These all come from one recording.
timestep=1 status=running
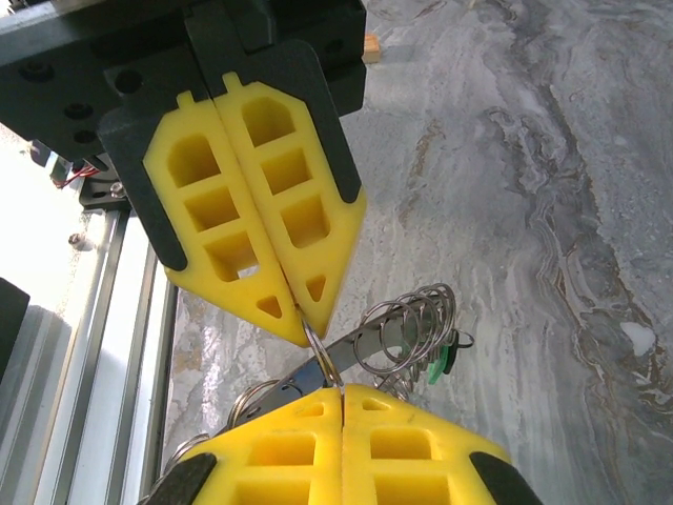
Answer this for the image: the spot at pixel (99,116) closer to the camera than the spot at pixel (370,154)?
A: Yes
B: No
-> A
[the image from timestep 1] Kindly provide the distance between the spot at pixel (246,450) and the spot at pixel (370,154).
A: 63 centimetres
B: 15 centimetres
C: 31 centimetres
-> C
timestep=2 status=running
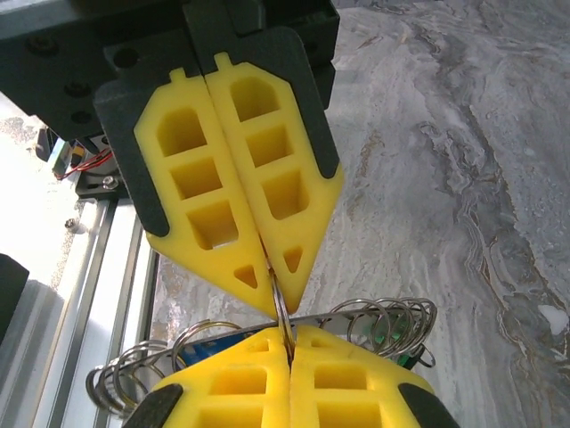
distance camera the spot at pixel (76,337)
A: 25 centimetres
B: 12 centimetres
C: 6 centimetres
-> A
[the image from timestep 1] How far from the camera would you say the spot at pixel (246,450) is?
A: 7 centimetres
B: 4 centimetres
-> A
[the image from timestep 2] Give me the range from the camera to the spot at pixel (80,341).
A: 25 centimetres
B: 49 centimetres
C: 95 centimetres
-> A
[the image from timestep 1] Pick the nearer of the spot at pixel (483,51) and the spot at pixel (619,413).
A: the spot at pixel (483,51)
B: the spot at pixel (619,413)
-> B
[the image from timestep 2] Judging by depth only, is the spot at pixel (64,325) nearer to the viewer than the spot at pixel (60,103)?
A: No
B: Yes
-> A
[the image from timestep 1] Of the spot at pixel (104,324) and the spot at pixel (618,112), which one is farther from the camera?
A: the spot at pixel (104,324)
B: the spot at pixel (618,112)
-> B
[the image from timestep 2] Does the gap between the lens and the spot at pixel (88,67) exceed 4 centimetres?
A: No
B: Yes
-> B
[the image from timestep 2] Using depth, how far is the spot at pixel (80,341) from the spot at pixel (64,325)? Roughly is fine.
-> 2 centimetres
